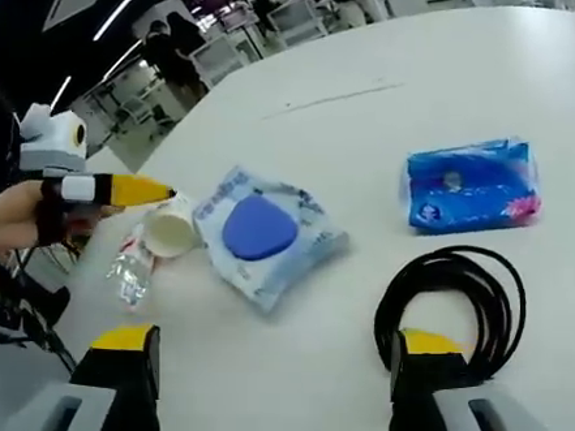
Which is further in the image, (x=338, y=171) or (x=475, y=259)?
(x=338, y=171)

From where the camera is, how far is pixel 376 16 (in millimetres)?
2027

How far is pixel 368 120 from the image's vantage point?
1.240 feet

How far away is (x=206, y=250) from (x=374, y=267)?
214 millimetres

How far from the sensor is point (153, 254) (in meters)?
0.369

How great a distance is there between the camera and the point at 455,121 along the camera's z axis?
0.295 metres

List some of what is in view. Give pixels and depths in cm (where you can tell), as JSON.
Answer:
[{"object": "paper cup", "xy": [168, 232], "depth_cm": 34.1}, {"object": "packet", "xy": [471, 184], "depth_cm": 21.6}, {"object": "cable", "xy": [453, 304]}, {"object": "pouch", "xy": [264, 232], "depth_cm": 30.3}, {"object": "bottle", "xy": [132, 275], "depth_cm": 33.0}]

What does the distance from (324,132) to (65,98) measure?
249.76 inches

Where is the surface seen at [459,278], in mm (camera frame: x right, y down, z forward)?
(131, 48, 177)

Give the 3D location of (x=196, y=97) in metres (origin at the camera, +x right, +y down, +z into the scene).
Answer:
(-1.185, -1.565, 3.251)

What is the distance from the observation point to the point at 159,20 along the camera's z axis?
2.617 metres

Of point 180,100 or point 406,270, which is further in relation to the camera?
point 180,100

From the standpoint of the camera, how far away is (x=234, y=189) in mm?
381

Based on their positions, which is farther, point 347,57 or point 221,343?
point 347,57

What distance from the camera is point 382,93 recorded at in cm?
41.6

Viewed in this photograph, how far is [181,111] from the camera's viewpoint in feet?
12.893

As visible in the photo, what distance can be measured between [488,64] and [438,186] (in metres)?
0.350

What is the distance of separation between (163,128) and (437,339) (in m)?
4.933
